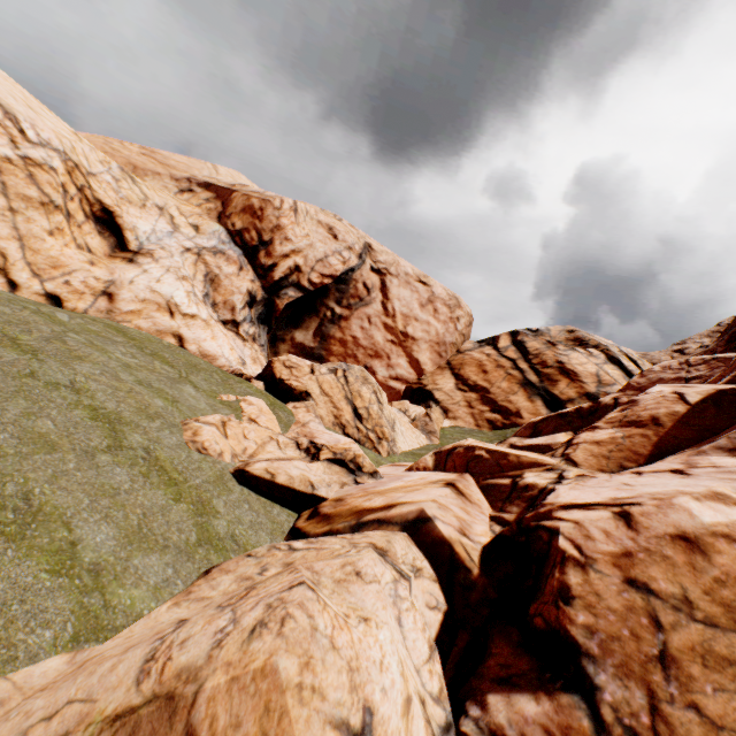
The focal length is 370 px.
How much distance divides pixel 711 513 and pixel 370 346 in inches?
1155

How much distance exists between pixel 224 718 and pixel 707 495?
878 cm

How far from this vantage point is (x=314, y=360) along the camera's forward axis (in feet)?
110

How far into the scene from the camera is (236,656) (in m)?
4.61

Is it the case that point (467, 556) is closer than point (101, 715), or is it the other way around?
point (101, 715)

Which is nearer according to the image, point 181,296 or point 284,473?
point 284,473

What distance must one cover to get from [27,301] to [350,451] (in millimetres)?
15831

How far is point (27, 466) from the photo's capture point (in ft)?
26.6

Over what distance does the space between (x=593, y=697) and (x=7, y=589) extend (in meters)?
9.13

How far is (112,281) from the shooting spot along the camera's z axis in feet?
68.9

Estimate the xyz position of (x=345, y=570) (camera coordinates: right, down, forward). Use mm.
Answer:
(-416, 3762, 6820)

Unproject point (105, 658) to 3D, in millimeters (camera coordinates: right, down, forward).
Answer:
(-3710, 4099, 5195)

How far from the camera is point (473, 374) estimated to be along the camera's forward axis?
3556 cm

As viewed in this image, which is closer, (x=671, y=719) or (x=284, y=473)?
(x=671, y=719)

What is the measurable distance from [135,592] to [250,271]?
25625 mm

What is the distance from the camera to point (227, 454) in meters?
12.3

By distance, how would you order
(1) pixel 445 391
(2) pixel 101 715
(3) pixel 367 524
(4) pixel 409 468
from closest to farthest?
(2) pixel 101 715 → (3) pixel 367 524 → (4) pixel 409 468 → (1) pixel 445 391

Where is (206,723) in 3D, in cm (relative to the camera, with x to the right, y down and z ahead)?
(-181, 398, 411)

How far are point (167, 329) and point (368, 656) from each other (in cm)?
2204

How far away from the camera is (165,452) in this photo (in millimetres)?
10828

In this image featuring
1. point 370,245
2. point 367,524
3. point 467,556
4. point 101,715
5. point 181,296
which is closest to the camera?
point 101,715

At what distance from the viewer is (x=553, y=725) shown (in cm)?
494

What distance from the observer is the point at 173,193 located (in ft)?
102
